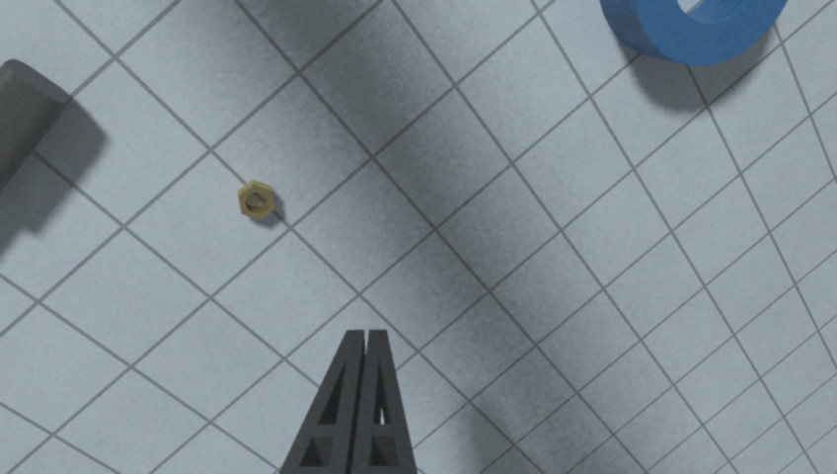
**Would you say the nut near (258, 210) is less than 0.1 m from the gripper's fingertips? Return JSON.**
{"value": true}

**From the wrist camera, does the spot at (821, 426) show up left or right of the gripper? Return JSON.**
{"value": "right"}

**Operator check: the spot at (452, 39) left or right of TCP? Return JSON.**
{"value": "right"}

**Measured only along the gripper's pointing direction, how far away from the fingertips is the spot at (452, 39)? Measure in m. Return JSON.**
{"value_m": 0.09}

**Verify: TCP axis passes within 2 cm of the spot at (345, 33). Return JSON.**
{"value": false}

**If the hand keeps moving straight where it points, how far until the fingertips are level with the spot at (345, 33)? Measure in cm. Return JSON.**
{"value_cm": 8}

